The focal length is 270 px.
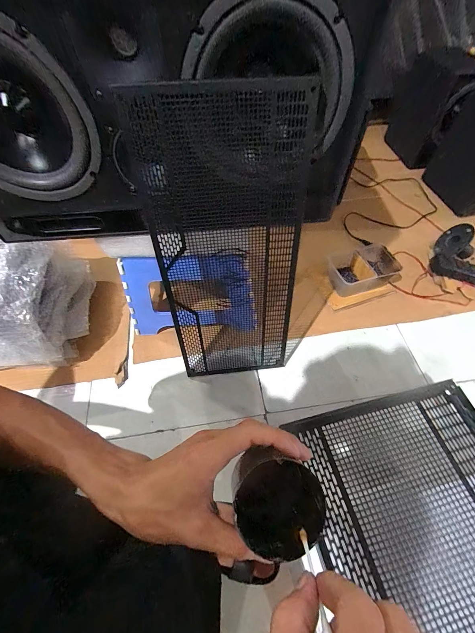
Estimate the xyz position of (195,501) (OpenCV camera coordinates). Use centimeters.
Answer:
(-3.0, 13.5, 19.7)

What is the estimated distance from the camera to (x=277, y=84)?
1.043 ft

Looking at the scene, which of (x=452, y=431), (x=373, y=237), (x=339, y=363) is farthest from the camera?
(x=373, y=237)

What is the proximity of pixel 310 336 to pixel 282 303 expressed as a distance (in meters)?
0.226

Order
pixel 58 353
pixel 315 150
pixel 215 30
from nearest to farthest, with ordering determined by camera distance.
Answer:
1. pixel 215 30
2. pixel 315 150
3. pixel 58 353

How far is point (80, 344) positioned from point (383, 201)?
107.9 centimetres

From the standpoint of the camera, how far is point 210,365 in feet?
2.182

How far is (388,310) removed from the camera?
29.87 inches

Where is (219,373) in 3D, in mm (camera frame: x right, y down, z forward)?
(-44, 141, 672)

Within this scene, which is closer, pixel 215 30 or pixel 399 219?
pixel 215 30

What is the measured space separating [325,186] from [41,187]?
426mm

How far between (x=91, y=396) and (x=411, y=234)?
105.8cm

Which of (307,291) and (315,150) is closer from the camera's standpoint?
(315,150)

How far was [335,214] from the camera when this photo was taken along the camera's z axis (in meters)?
0.956

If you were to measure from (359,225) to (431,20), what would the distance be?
0.829 meters

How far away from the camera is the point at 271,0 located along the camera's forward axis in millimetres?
276

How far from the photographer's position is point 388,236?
35.83 inches

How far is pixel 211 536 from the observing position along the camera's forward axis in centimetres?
19.3

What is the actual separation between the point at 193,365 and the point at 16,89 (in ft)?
1.716

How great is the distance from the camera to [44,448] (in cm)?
25.9

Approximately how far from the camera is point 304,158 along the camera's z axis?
39.6 centimetres

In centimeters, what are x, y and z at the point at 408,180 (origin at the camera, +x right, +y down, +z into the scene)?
(64.7, -51.2, 104.4)

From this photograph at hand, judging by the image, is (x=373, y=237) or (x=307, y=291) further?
(x=373, y=237)
